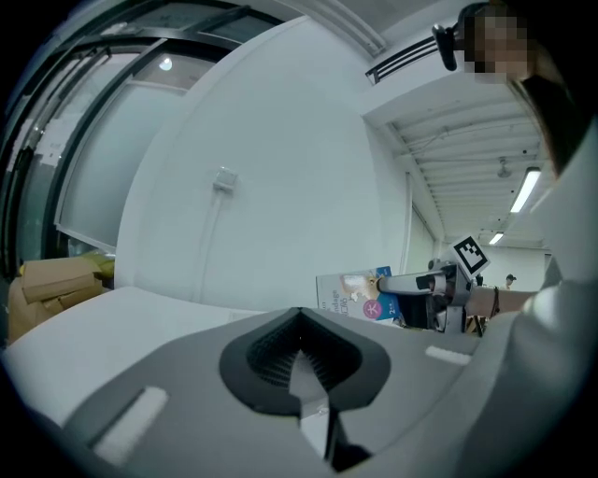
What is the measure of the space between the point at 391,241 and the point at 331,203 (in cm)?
95.1

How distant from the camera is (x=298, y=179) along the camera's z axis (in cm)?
72.6

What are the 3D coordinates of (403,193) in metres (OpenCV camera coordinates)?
(1.361, -0.584, 1.548)

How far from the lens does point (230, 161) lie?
547 mm

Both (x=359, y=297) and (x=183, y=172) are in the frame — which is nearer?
(x=359, y=297)

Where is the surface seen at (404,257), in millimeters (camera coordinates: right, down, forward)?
(1305, 235, 1503)

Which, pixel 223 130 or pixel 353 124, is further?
pixel 353 124

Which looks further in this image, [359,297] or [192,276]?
[192,276]

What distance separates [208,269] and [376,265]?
1.25 metres

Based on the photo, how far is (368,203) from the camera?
3.497 feet

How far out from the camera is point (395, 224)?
4.527 ft

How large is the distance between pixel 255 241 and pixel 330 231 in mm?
454

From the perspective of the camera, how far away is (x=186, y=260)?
1.554ft

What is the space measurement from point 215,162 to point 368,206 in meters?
1.08

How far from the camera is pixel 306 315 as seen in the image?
0.308ft

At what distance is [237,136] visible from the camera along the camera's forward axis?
1.813 feet

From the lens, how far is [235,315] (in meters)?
0.32

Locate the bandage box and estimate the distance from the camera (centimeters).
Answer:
(357, 298), 19.9 centimeters
